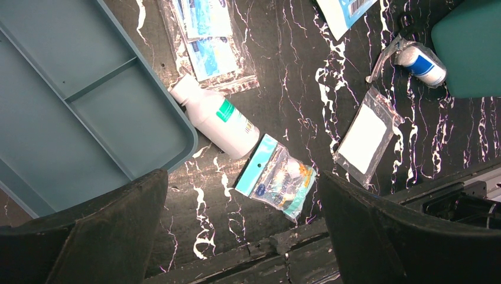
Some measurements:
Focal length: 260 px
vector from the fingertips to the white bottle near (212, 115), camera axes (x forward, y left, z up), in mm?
(103, 30, 47)
